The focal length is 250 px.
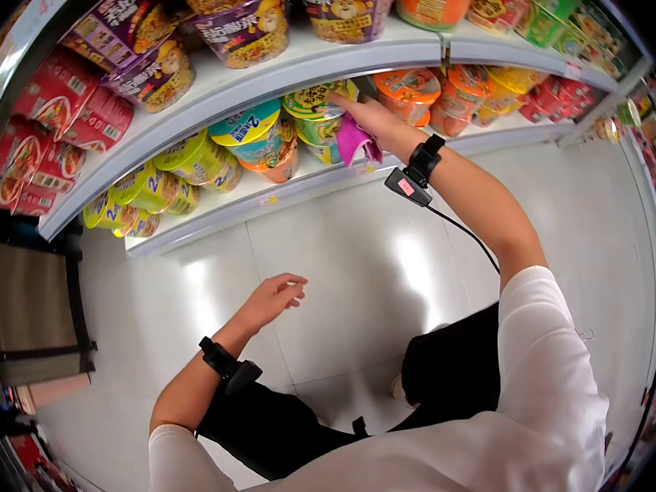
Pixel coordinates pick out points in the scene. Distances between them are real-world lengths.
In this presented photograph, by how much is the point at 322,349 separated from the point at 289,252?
0.308 meters

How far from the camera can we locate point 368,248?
0.761 meters

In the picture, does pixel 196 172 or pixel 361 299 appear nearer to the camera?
pixel 196 172

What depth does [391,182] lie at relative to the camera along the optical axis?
1.126 feet

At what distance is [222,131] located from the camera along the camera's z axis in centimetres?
38.4

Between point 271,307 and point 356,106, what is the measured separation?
0.338 meters

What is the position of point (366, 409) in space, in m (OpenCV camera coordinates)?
(0.119, 0.488, 0.631)

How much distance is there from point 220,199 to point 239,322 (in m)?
0.370

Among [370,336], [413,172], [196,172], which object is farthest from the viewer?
[370,336]

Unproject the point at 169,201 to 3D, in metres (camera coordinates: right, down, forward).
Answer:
(-0.366, -0.106, 0.494)

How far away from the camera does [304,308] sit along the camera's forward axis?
72.4cm

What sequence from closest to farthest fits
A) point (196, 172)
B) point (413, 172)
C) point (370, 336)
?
point (413, 172), point (196, 172), point (370, 336)

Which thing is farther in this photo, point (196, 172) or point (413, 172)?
point (196, 172)

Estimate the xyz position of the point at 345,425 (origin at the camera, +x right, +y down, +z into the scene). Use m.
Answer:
(0.058, 0.536, 0.614)

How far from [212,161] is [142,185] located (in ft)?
0.506

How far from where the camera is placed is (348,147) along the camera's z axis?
0.371 metres

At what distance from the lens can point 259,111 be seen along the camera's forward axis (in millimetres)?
388

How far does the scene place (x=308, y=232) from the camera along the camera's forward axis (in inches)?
30.08

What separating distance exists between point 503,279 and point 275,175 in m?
0.478

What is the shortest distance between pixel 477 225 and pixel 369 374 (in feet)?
1.843

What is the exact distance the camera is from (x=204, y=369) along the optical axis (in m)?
0.301

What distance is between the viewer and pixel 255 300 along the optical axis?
383 mm
